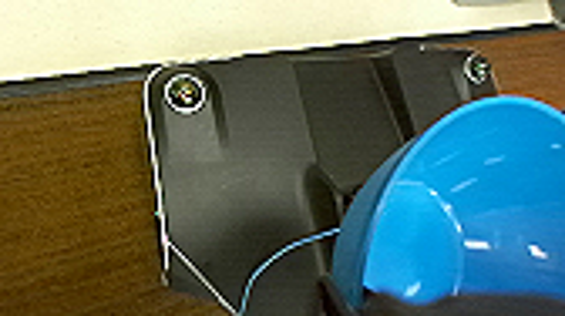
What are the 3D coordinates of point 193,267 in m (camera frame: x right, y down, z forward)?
(-0.110, 0.135, 0.376)

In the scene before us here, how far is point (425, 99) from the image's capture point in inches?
21.60

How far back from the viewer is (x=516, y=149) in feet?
0.562

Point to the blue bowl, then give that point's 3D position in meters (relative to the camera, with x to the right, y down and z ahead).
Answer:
(475, 210), at (0.123, 0.033, 0.195)

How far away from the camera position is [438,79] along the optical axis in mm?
569

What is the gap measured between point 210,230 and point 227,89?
0.202 meters

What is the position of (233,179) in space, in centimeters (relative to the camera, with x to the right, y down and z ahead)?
(-6.7, 3.0, 41.8)

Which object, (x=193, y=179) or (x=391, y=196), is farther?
(x=193, y=179)

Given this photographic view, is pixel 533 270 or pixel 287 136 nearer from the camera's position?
pixel 533 270

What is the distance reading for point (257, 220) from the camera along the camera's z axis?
41.0 centimetres

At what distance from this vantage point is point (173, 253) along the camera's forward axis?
37.6cm

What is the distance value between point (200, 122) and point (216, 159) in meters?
0.058

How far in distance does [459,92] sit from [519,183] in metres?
0.461

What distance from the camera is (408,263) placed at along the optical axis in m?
0.185

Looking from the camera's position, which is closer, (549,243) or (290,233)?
(549,243)

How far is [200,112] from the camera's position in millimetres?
429

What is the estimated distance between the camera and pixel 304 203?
1.402 feet

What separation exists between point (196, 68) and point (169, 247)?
24.8 cm
